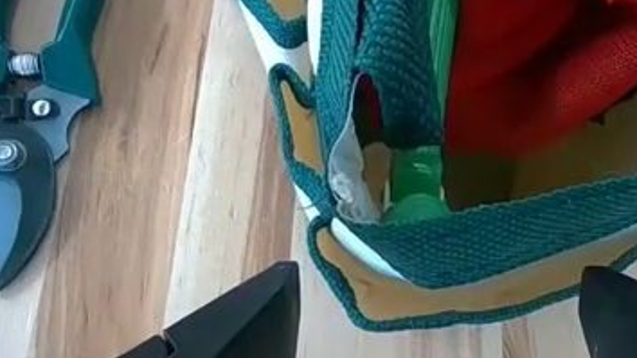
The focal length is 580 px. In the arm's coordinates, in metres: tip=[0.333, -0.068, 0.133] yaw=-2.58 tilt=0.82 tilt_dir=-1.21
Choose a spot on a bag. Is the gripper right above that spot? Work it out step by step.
Bag: at (569, 207)
Spot straight below the gripper: (441, 298)
Gap right in the picture ≈ 0.021 m
Gap up in the picture ≈ 0.015 m
Picture right, in the arm's axes = (cos(yaw), sin(yaw)) = (cos(-2.58), sin(-2.58)) = (-0.846, -0.533)
Picture up, in the arm's axes = (-sin(yaw), cos(yaw)) = (0.533, -0.846)
Move = gap right × picture right + gap up × picture up = 0.021 × (-0.846, -0.533) + 0.015 × (0.533, -0.846) = (-0.010, -0.024) m
New position = tip + move = (0.333, -0.068) + (-0.010, -0.024) = (0.323, -0.092) m
Length of the move = √((-0.010)² + (-0.024)²) = 0.026 m
Lined up (within 0.02 m)? 0.026 ≥ 0.02, so no
